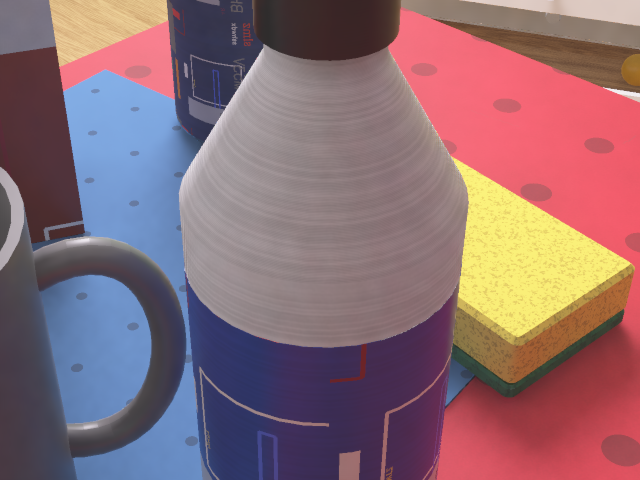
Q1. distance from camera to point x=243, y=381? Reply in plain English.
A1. Approximately 24.6cm.

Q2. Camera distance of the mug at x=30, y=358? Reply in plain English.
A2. It's roughly 26.5cm from the lens.

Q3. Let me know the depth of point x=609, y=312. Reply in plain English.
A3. It's about 38.6cm away.

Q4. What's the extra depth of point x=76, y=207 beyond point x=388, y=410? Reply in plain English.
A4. Depth difference is 17.9cm.

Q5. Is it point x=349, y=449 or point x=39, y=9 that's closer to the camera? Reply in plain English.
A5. Looks like point x=349, y=449.

